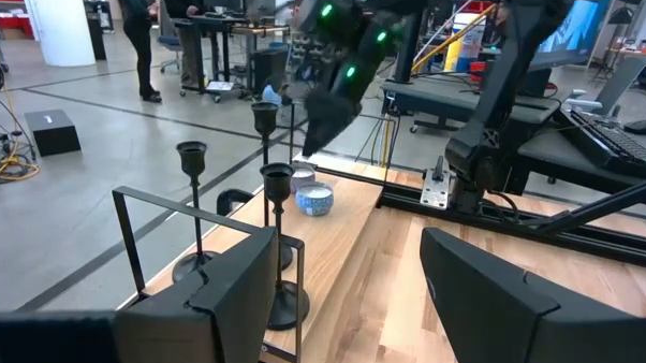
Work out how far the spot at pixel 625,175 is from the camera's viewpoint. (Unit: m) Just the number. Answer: 0.943
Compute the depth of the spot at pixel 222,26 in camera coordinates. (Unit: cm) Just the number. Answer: 361.7
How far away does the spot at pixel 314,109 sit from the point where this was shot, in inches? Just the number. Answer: 18.7
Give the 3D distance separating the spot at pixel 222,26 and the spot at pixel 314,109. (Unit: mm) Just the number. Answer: 3647
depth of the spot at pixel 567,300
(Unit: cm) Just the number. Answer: 6.3
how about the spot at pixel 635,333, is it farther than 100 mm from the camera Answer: Nope
